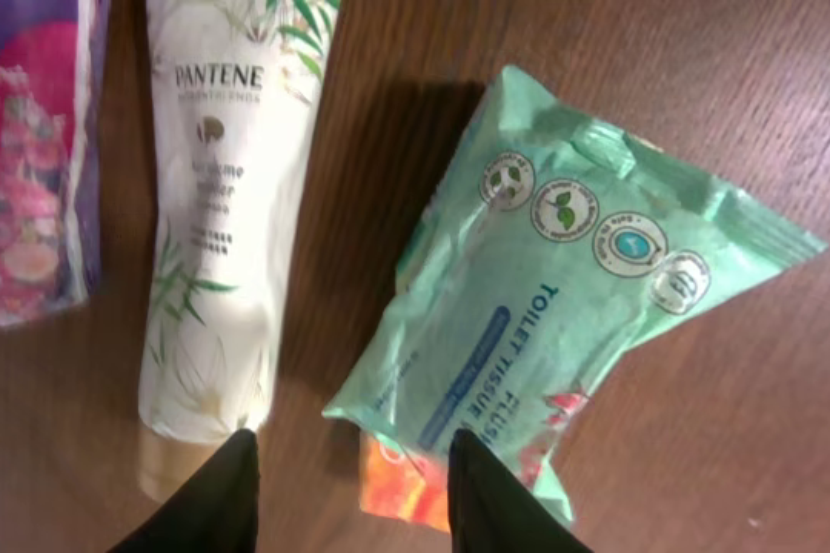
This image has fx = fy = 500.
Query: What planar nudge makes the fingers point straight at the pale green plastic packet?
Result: Right: 5.9 centimeters, then up: 2.8 centimeters
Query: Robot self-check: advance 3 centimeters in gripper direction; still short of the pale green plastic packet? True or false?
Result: True
